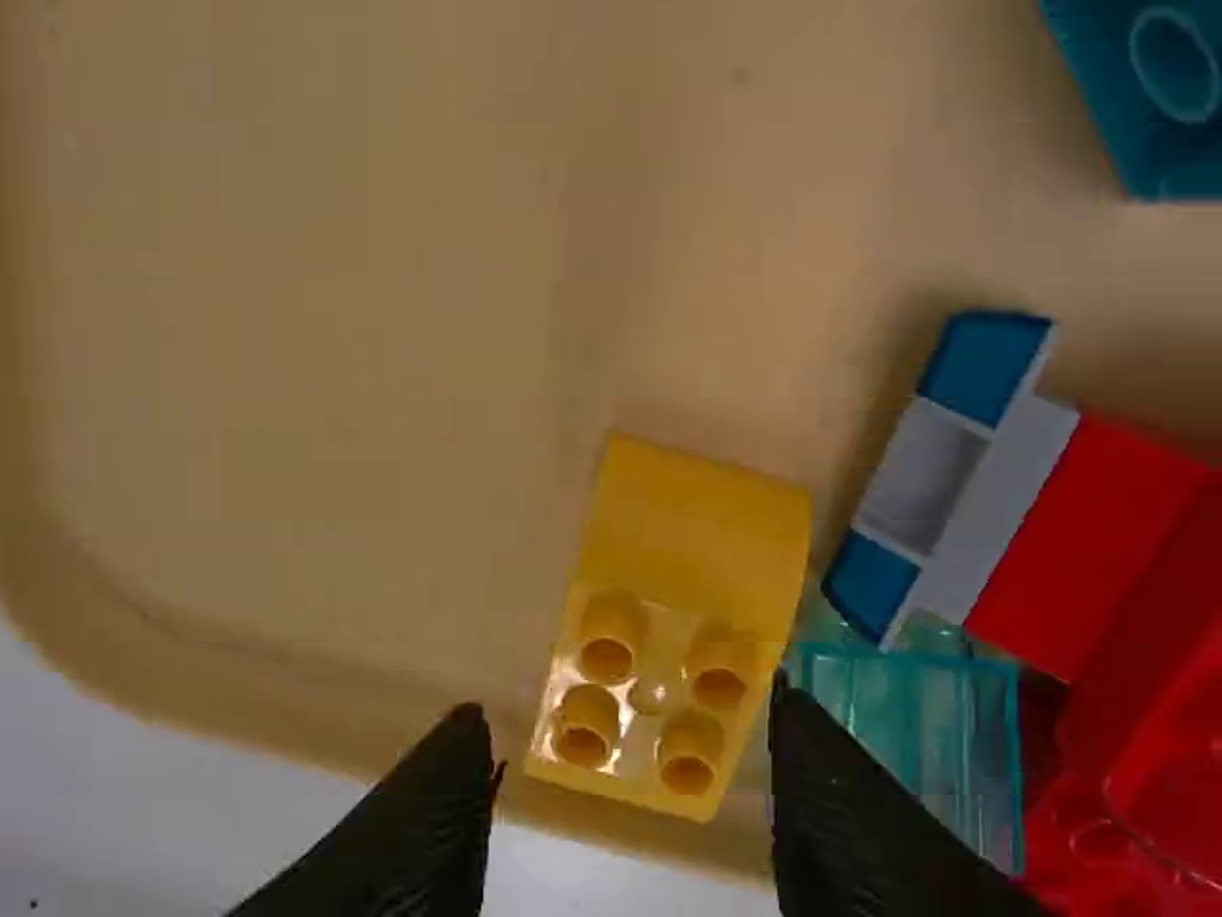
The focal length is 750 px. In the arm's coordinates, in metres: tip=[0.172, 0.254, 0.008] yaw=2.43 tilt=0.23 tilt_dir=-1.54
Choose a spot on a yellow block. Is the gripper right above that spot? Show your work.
Yellow block: at (674, 623)
Going straight down, the gripper lands at: (647, 671)
Offset right in the picture ≈ 0.004 m
Offset up in the picture ≈ 0.007 m
Picture right, in the arm's axes = (cos(yaw), sin(yaw)) = (cos(2.43), sin(2.43)) = (-0.757, 0.653)
Picture up, in the arm's axes = (-sin(yaw), cos(yaw)) = (-0.653, -0.757)
Move = offset right × picture right + offset up × picture up = 0.004 × (-0.757, 0.653) + 0.007 × (-0.653, -0.757) = (-0.008, -0.003) m
New position = tip + move = (0.172, 0.254) + (-0.008, -0.003) = (0.164, 0.251) m
Length of the move = √((-0.008)² + (-0.003)²) = 0.009 m
Lined up (within 0.02 m)? 0.009 < 0.02, so yes
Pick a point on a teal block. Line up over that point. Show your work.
Teal block: at (917, 736)
Going straight down, the gripper lands at: (647, 671)
Offset right in the picture ≈ 0.041 m
Offset up in the picture ≈ -0.014 m
Picture right, in the arm's axes = (cos(yaw), sin(yaw)) = (cos(2.43), sin(2.43)) = (-0.757, 0.653)
Picture up, in the arm's axes = (-sin(yaw), cos(yaw)) = (-0.653, -0.757)
Move = offset right × picture right + offset up × picture up = 0.041 × (-0.757, 0.653) + (-0.014) × (-0.653, -0.757) = (-0.022, 0.037) m
New position = tip + move = (0.172, 0.254) + (-0.022, 0.037) = (0.150, 0.291) m
Length of the move = √((-0.022)² + 0.037²) = 0.043 m
Lined up to begin with (within 0.02 m)? 0.043 ≥ 0.02, so no
